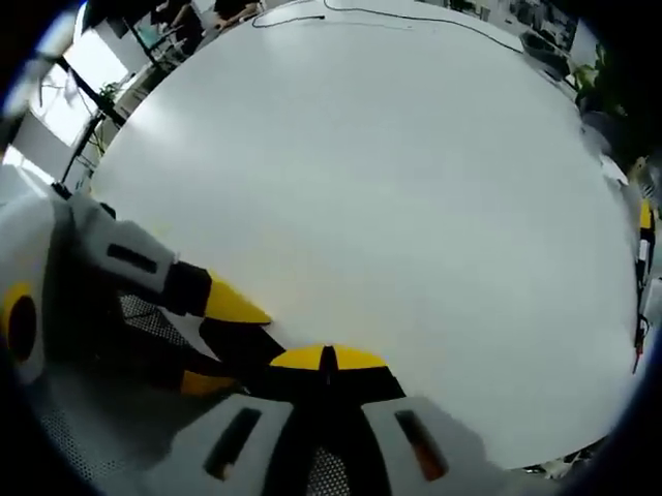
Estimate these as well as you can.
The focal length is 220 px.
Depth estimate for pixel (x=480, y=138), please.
About 0.145 m

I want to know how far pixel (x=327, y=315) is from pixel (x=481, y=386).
About 0.120 m

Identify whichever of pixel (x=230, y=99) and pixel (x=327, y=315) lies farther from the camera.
Pixel (x=230, y=99)

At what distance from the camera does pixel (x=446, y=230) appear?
About 0.130 m

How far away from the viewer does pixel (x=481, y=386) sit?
About 0.096 m

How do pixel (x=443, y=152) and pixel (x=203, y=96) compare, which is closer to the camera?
Pixel (x=443, y=152)

